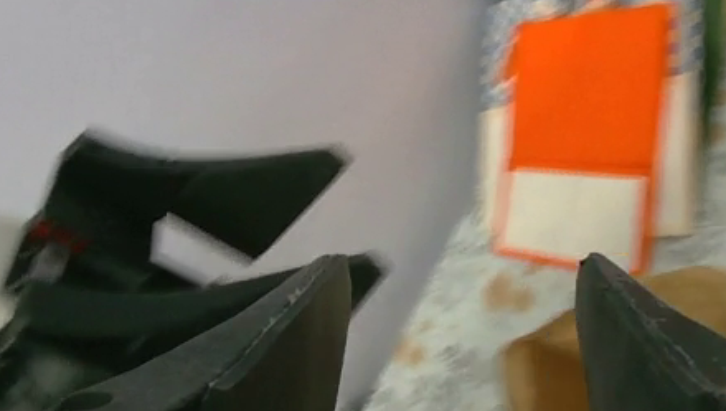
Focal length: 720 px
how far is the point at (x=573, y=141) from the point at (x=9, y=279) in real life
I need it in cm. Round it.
approx 57 cm
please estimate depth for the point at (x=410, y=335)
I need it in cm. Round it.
Roughly 90 cm.
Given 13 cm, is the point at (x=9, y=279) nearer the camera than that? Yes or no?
no
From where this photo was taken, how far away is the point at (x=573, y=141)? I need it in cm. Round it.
73 cm or so.
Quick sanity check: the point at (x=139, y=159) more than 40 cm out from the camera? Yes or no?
no
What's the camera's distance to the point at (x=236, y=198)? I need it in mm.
Its depth is about 349 mm.
